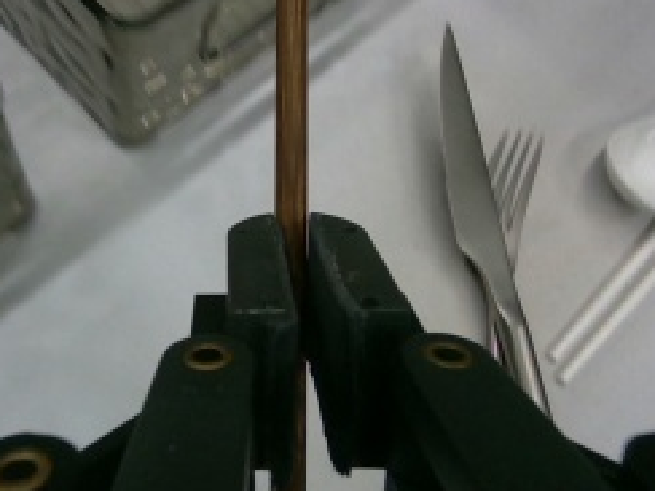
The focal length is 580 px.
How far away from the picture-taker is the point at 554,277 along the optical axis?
10.21 inches

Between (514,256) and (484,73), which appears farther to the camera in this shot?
(484,73)

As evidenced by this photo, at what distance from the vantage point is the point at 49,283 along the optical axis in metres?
0.198

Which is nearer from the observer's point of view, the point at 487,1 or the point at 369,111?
the point at 369,111

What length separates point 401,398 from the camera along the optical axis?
72mm

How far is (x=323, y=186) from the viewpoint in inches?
9.52

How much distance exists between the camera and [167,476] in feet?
0.169

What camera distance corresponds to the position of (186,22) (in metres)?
0.171

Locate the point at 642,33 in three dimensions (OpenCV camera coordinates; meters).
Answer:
(0.161, -0.110, 0.322)

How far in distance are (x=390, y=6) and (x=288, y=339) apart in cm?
24.6

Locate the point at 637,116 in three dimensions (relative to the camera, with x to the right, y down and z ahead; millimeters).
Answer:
(148, -63, 302)

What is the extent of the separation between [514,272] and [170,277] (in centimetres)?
14.1

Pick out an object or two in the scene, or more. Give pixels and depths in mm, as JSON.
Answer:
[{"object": "fork", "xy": [516, 170], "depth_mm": 272}, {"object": "brown chopstick", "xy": [291, 63], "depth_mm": 90}, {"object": "knife", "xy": [476, 170], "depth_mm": 243}]

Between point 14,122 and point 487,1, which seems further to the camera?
point 487,1

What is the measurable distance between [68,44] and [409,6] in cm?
16.8

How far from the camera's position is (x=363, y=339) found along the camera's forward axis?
75mm

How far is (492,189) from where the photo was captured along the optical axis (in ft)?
0.800

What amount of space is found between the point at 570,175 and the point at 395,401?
0.767ft
